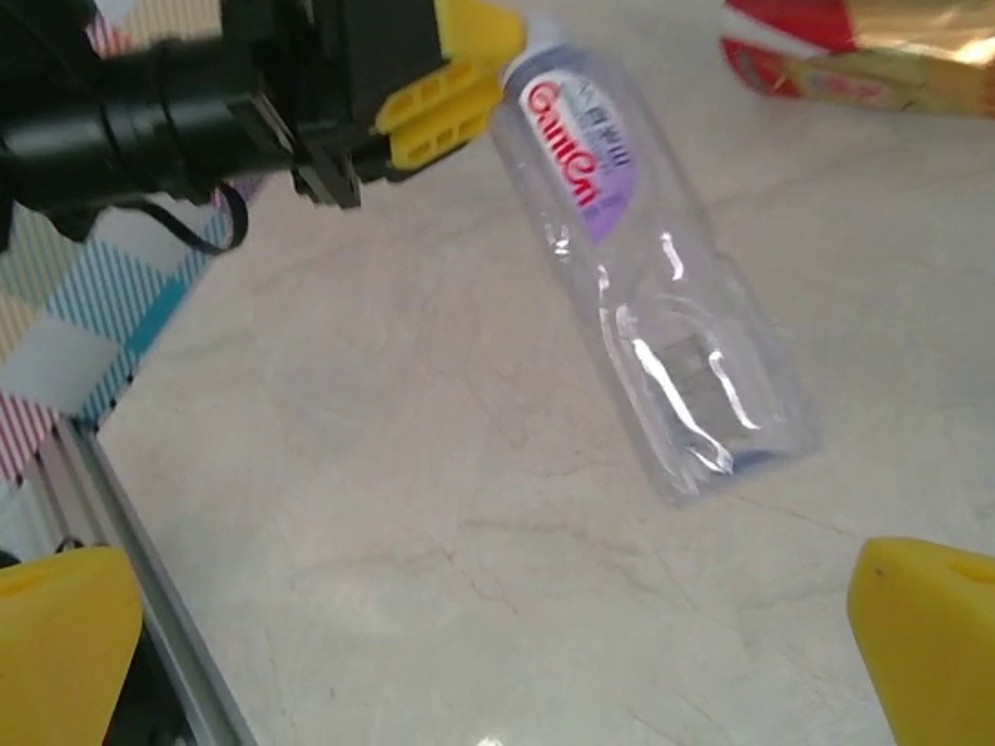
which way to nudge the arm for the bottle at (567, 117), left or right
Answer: Right
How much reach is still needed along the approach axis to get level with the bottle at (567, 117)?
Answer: 18.7cm
